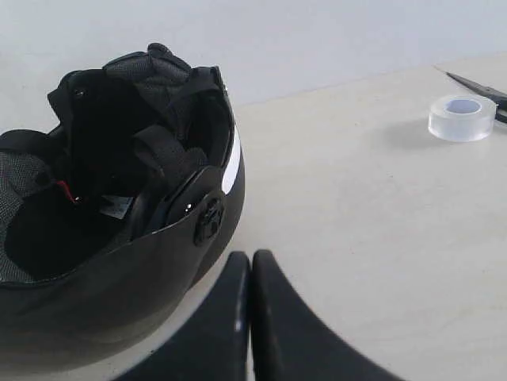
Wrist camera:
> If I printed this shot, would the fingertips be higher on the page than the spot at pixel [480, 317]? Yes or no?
Yes.
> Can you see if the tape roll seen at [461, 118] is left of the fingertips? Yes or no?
No.
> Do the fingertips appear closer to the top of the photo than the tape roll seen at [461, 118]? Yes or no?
No.
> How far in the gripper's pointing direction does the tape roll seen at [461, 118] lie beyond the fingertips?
~352 millimeters.
